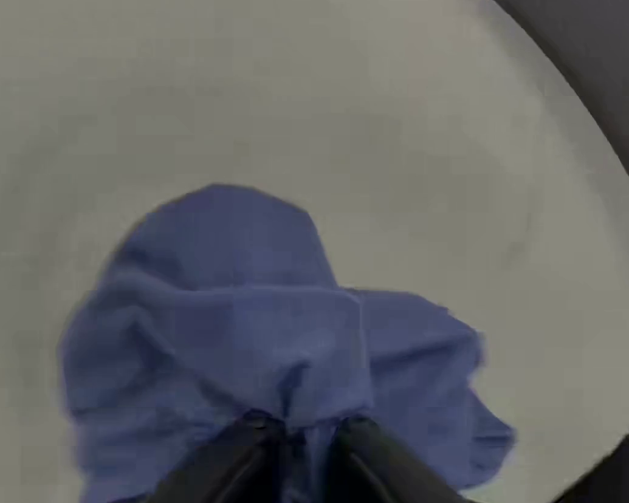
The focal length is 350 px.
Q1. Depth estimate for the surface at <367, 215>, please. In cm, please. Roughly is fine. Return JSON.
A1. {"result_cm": 30}

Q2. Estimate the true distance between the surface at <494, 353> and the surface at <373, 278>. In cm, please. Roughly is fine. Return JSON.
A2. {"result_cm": 14}

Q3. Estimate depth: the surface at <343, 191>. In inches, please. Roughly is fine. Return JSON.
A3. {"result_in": 12}

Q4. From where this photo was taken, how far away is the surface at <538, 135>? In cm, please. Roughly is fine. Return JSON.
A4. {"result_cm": 49}

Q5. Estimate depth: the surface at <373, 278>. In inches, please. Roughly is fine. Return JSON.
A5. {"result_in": 11}

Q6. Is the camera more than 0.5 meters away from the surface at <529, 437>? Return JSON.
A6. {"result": false}

